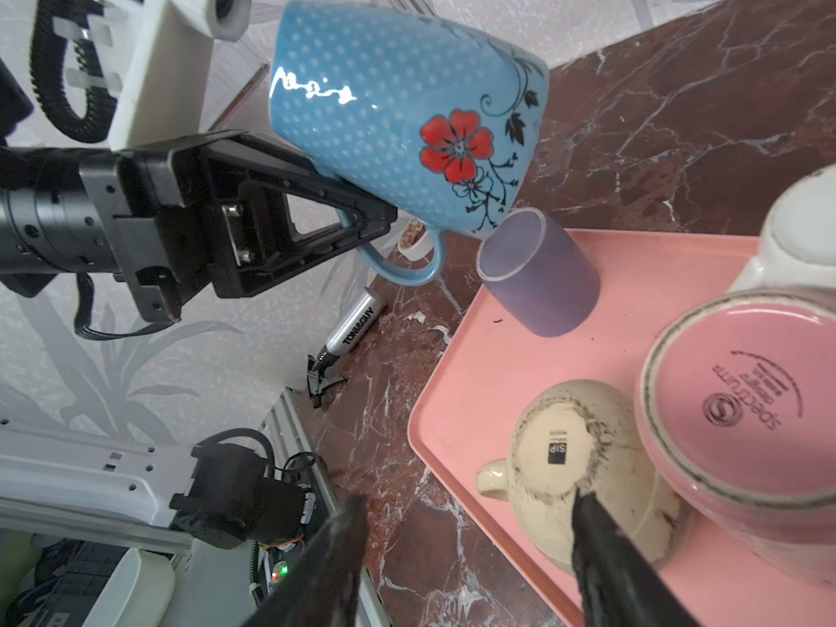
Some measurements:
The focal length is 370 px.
With the mug as the goal, is the required motion of the cup to the left or to the right in the image?
=> left
Measured from the camera, is the cup farther or closer than the mug?
=> farther
Using the mug as the origin, is the cup up or down along the image's vertical axis?
=> down
